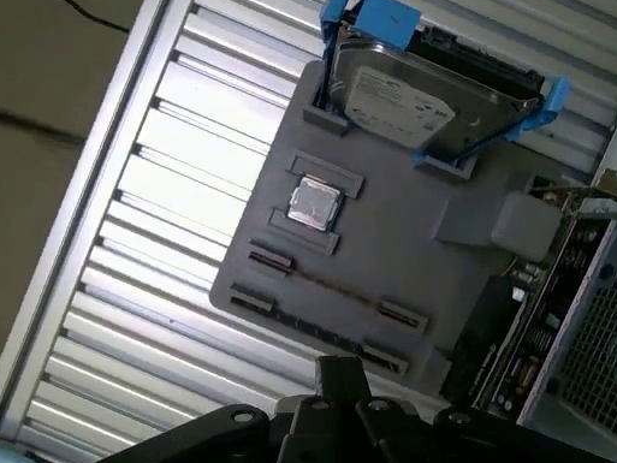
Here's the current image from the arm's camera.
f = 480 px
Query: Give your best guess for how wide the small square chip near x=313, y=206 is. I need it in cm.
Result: 3.5 cm.
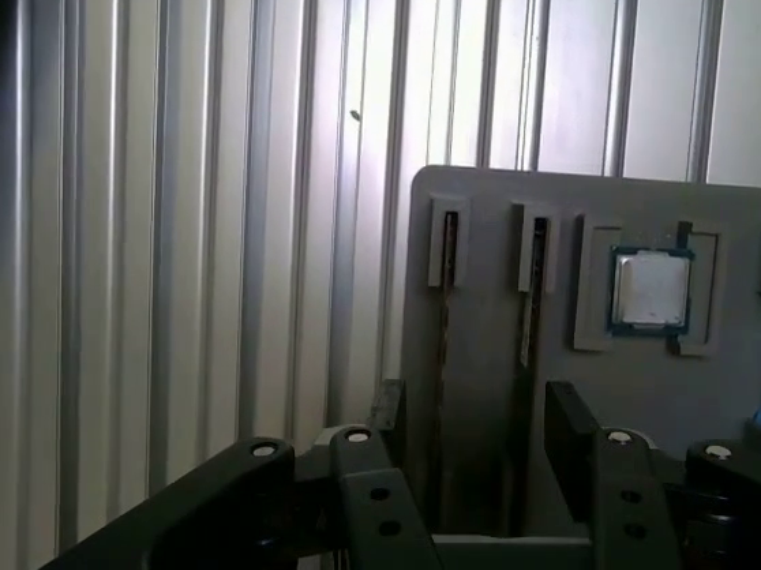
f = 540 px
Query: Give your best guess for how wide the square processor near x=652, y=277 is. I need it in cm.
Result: 3.3 cm.
